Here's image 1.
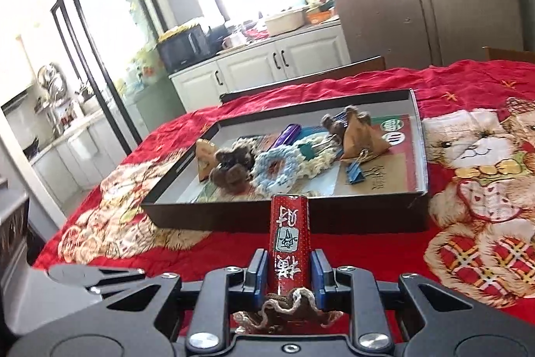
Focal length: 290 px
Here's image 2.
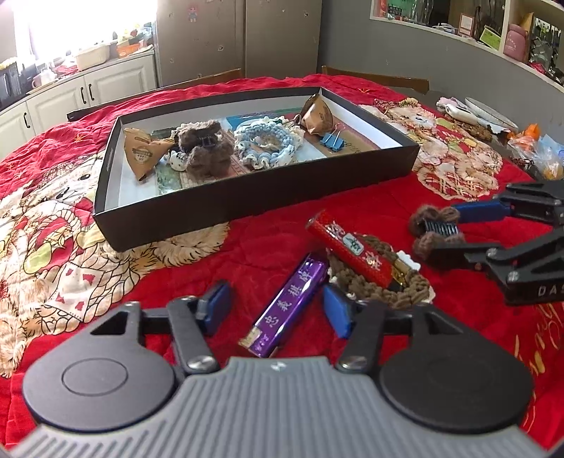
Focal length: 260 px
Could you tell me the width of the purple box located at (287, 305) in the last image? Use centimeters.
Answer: A grasp on the purple box located at (287, 305) in the last image requires a jaw opening of about 1.8 centimeters.
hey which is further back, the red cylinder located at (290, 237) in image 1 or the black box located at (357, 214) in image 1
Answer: Comparing the red cylinder located at (290, 237) in image 1 with the black box located at (357, 214) in image 1, the object at greater depth is the black box.
